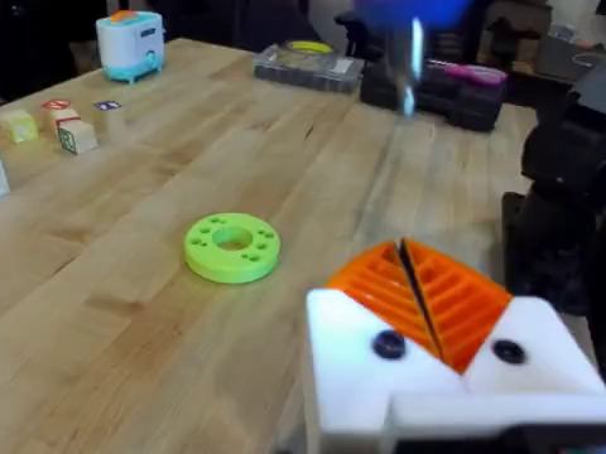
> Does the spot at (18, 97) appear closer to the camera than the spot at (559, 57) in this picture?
No.
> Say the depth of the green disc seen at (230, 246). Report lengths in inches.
Seen from the camera, the green disc seen at (230, 246) lies at a depth of 17 inches.
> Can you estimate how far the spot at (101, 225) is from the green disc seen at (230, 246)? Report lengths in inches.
The vector from the green disc seen at (230, 246) to the spot at (101, 225) has a length of 5 inches.
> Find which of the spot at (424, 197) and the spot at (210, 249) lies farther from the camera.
Between the spot at (210, 249) and the spot at (424, 197), the one that lies farther from the camera is the spot at (424, 197).
